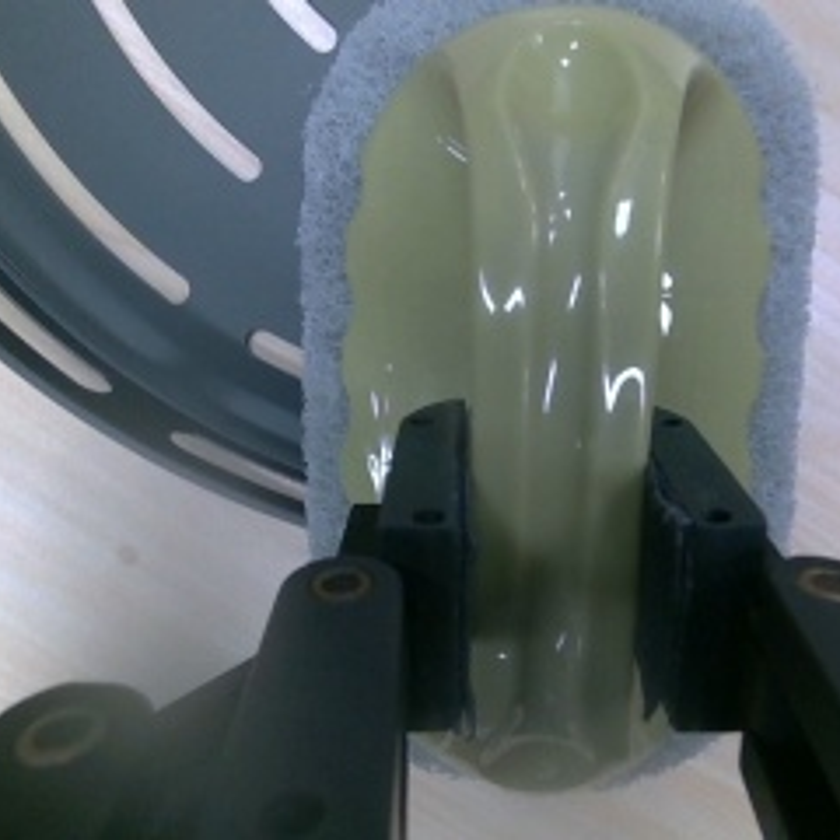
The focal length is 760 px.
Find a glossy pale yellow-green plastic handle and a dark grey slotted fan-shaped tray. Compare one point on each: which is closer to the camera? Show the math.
Glossy pale yellow-green plastic handle: pixel (561, 253), depth ≈ 8.4 cm
Dark grey slotted fan-shaped tray: pixel (197, 400), depth ≈ 22.4 cm
Compare the depths: 8.4 < 22.4
Closer to the camera: glossy pale yellow-green plastic handle
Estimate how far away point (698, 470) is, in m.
0.087
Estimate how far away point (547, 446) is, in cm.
8.7
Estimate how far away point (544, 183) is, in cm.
8.4
